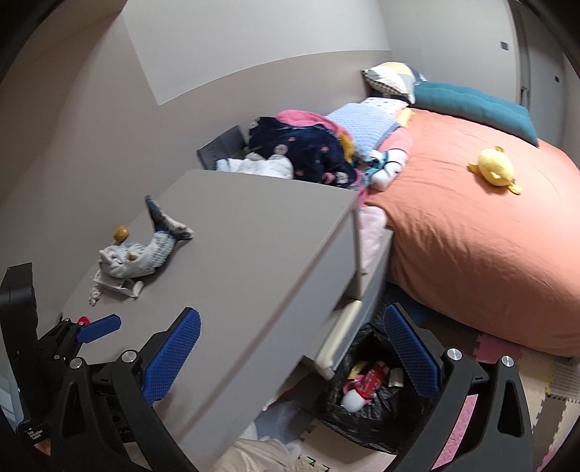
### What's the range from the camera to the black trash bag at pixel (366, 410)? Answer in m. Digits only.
0.604

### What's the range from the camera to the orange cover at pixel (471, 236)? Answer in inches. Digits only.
20.3

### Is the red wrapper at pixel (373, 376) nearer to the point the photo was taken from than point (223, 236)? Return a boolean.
False

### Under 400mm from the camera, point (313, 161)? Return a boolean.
False

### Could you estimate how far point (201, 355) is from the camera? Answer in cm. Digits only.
20.0

